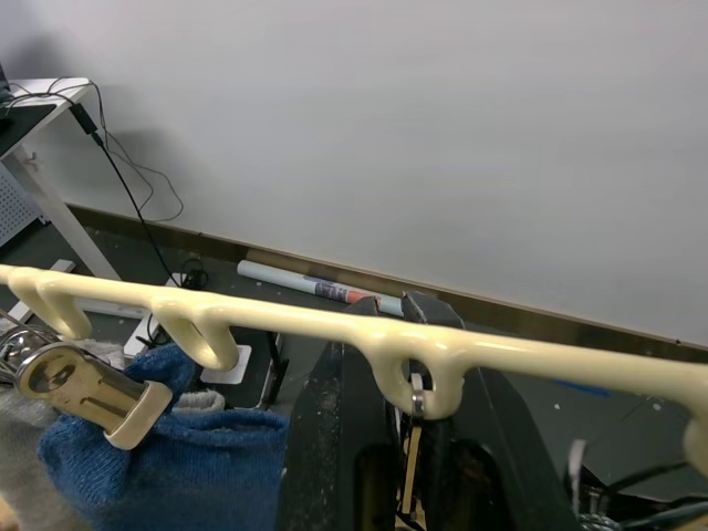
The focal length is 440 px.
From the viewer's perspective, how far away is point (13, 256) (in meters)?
1.440

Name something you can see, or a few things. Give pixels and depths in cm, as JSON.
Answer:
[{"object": "hanging clip", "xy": [415, 404], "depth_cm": 6.6}]

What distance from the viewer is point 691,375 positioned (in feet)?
0.202

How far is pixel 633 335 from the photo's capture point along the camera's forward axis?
3.204ft

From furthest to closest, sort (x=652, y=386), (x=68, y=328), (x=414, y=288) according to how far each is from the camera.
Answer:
(x=414, y=288), (x=68, y=328), (x=652, y=386)

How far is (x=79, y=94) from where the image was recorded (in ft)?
3.044

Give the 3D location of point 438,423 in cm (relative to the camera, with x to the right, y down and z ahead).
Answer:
(1.2, 2.4, 6.4)

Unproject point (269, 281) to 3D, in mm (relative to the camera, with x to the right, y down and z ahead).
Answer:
(-244, 54, 1242)

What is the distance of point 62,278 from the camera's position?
3.08 inches

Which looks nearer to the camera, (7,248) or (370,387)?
(370,387)

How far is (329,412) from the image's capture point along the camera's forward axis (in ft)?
0.211

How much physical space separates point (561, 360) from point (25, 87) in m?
1.253

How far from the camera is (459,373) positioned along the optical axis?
0.062 metres

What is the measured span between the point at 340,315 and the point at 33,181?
111.9 cm

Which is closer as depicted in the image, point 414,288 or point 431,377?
point 431,377

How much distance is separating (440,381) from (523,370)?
12 millimetres

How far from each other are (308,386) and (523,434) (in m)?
0.033

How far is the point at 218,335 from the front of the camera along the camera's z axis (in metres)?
0.074
